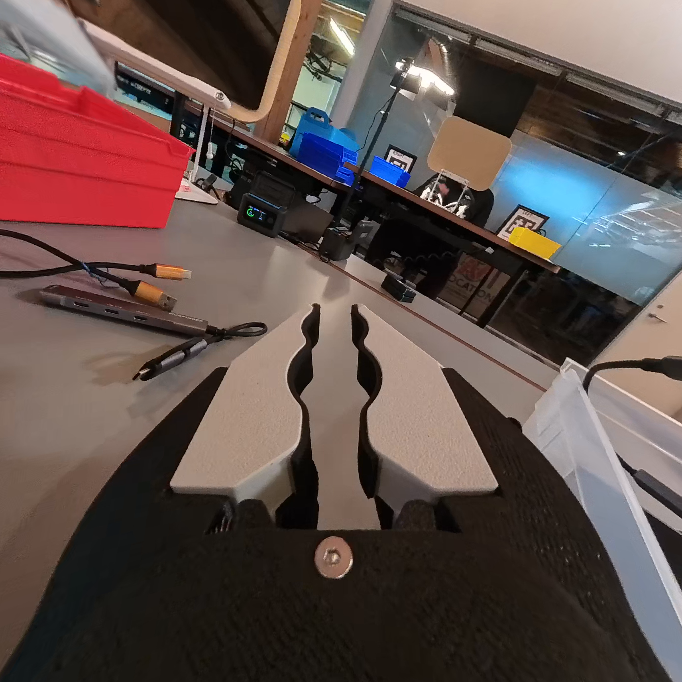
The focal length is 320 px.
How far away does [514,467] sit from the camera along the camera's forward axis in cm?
6.9

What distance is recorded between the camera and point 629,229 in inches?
123.62

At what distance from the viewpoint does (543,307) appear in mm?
3645

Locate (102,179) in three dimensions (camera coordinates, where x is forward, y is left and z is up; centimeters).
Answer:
(30.5, 23.3, 15.8)

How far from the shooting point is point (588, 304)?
346.8cm

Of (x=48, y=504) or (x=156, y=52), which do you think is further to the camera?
(x=156, y=52)

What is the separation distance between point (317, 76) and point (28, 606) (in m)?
4.951

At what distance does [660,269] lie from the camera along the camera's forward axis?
10.284 ft

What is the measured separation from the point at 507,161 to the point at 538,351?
212.4cm

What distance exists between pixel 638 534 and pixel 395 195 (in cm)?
187.6

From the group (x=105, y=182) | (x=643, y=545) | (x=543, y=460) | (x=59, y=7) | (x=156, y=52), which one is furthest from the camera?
(x=156, y=52)

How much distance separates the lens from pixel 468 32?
3128 millimetres

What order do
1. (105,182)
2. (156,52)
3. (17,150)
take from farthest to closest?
1. (156,52)
2. (105,182)
3. (17,150)

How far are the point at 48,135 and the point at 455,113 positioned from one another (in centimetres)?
170.4

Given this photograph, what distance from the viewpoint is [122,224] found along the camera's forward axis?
353 mm

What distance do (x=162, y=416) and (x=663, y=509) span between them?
38.9 centimetres

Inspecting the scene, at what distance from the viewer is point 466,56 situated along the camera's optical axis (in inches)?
128.50

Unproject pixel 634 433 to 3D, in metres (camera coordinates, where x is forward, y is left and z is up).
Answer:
(0.271, -0.241, -0.076)

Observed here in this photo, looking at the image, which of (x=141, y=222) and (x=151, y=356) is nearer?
(x=151, y=356)

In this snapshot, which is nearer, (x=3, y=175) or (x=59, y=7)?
(x=59, y=7)

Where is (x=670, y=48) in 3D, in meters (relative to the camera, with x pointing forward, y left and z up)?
(2.624, -2.692, 2.403)

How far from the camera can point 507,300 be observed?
3.800 m

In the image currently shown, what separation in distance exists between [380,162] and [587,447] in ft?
6.932
